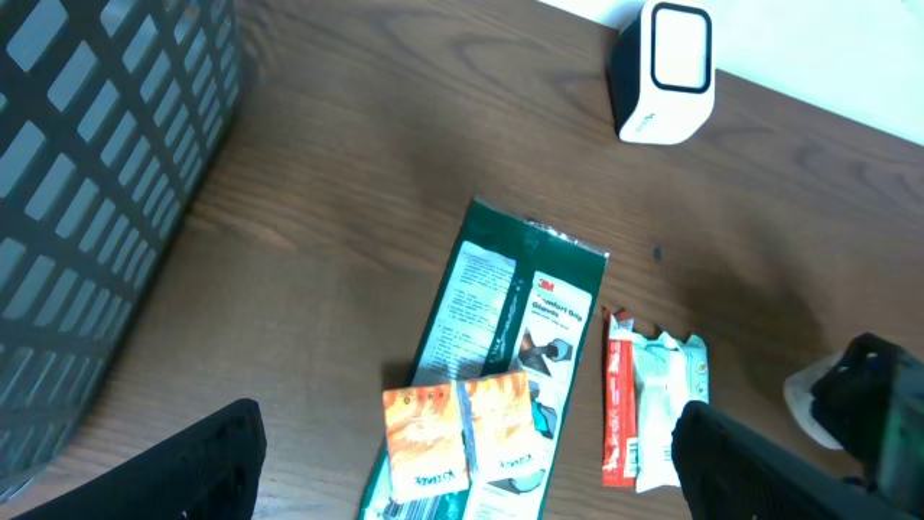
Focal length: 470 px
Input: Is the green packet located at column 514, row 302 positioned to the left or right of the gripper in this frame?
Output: Right
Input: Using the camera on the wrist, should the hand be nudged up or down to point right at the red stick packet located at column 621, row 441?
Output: Down
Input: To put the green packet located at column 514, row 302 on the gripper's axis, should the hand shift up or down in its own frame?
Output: Down
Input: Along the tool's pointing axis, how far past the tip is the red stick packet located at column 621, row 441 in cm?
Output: ~21.8 centimeters
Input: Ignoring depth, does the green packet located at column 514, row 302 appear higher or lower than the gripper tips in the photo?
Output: Higher
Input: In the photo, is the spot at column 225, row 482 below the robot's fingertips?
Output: Yes
